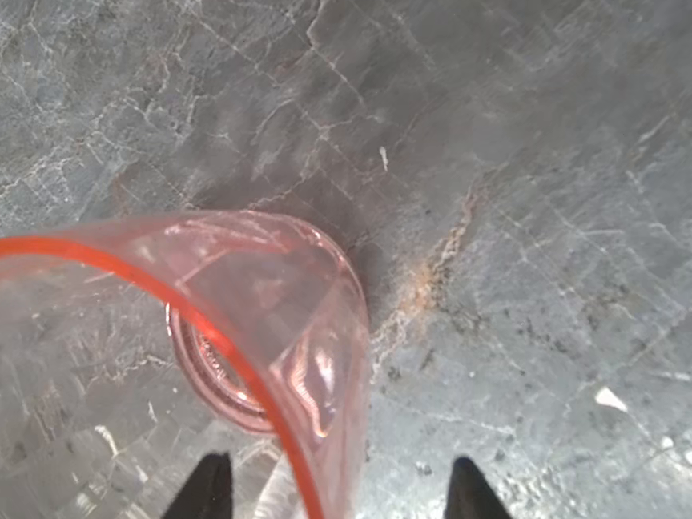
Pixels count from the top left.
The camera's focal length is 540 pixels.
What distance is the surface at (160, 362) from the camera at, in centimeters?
18.3 cm
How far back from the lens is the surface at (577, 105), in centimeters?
13.7 cm
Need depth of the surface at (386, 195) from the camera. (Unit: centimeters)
15.4 cm
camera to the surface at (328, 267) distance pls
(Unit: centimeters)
15.6 cm
